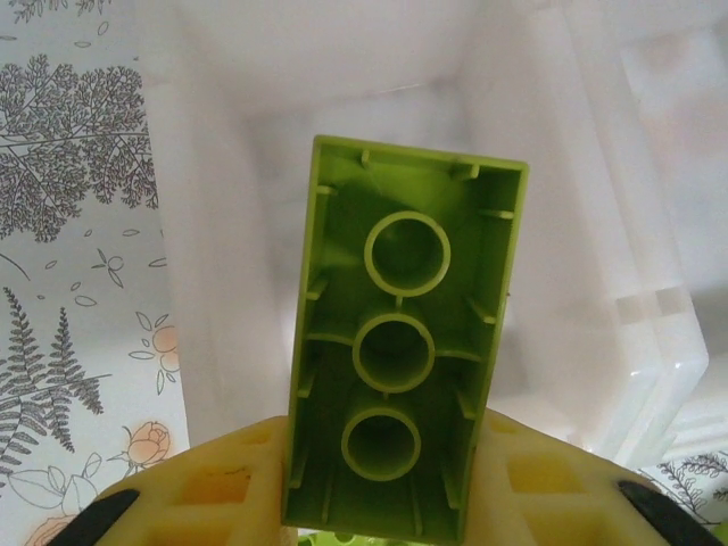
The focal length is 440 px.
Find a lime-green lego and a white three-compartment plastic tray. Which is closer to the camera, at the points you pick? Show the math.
Lime-green lego: at (405, 466), depth ≈ 7.6 cm
White three-compartment plastic tray: at (597, 91), depth ≈ 12.0 cm
Comparison: 7.6 < 12.0
Answer: lime-green lego
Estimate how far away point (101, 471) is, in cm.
18.6
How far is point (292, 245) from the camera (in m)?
0.19
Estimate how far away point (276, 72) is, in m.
0.17
